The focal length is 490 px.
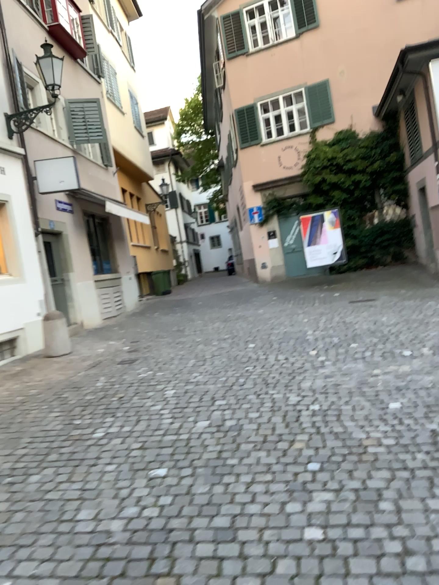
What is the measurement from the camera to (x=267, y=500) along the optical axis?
2523mm

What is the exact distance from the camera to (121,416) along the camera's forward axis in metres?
4.04

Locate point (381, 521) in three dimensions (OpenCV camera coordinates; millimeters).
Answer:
(754, 1085, 2252)

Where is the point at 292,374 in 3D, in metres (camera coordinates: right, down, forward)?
(0.72, 0.86, 4.71)

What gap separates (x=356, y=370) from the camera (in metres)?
4.70

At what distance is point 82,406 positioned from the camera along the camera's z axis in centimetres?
437

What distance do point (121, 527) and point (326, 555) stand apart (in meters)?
1.01

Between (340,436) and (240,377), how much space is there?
168 centimetres

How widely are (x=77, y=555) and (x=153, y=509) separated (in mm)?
439

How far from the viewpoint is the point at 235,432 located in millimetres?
3467

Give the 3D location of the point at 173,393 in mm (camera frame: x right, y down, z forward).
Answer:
(-413, 990, 4512)

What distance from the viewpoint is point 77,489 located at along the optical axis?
9.39 feet

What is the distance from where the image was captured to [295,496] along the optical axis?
99.9 inches

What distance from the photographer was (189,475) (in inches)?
114

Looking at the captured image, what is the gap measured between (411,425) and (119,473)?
1.96 meters

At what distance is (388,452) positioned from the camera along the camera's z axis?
2928 millimetres
